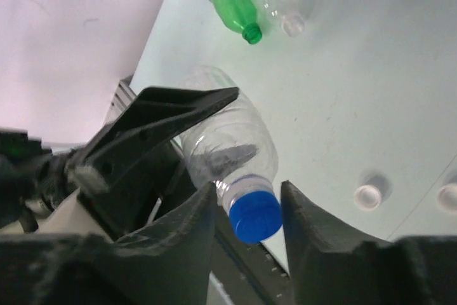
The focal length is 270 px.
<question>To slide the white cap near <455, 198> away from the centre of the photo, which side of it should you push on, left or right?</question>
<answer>left</answer>
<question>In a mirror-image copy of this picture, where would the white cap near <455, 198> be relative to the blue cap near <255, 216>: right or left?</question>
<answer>left</answer>
